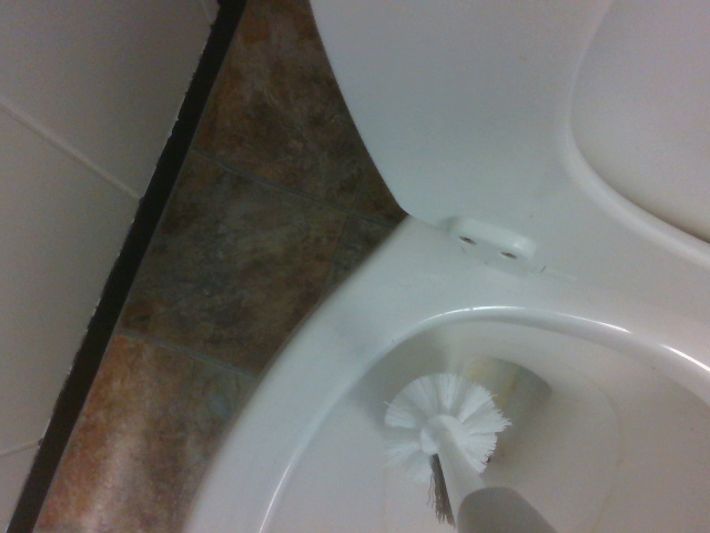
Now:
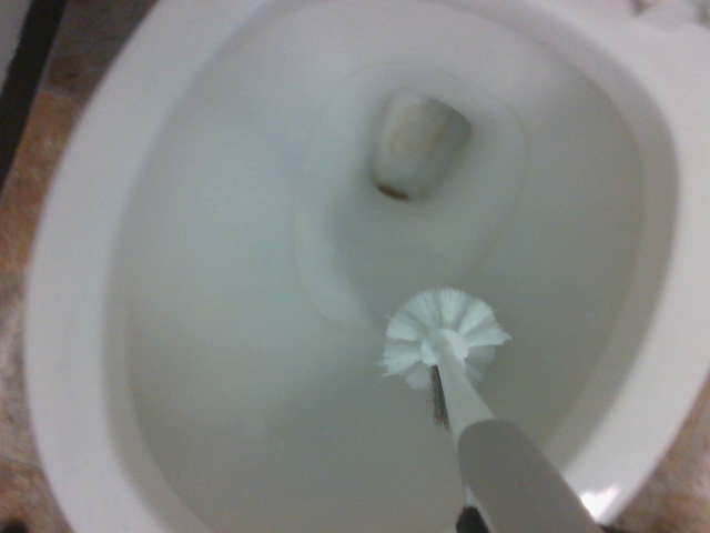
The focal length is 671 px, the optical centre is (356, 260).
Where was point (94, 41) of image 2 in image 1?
[164, 267]
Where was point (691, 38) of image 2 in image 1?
out of view
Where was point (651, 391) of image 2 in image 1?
out of view
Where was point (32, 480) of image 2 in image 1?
out of view
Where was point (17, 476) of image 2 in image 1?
out of view
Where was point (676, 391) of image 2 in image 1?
out of view
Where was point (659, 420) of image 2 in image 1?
out of view
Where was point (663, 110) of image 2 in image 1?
out of view
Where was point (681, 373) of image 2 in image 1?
out of view
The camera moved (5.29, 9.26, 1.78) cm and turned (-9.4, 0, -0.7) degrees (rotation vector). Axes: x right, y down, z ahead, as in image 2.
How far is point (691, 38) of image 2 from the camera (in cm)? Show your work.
Same point in image 1: out of view, so can't triangulate
Estimated depth ≈ 33.6 cm
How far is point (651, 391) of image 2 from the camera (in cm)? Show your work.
Same point in image 1: out of view, so can't triangulate
Estimated depth ≈ 35.9 cm
